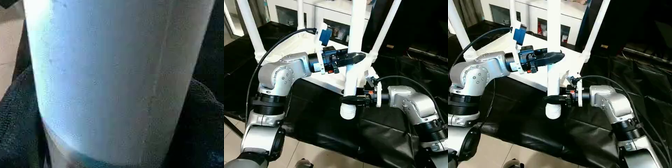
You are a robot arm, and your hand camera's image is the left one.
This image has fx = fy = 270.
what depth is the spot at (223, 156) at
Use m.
Close to 0.070 m.
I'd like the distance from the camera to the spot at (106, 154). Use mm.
About 69 mm.
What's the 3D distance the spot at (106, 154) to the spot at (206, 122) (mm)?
I'd say 29 mm.
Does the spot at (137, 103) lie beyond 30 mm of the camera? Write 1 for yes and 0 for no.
1
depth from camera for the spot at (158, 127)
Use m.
About 0.069 m from the camera.
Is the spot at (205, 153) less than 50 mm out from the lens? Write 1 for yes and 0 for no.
0
